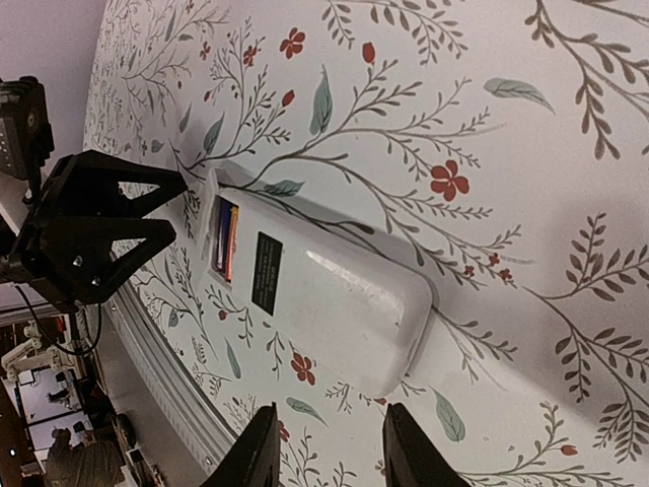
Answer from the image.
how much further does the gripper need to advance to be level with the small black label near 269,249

76 mm

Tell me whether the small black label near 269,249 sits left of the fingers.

yes

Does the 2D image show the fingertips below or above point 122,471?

above

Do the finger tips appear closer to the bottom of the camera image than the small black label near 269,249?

yes

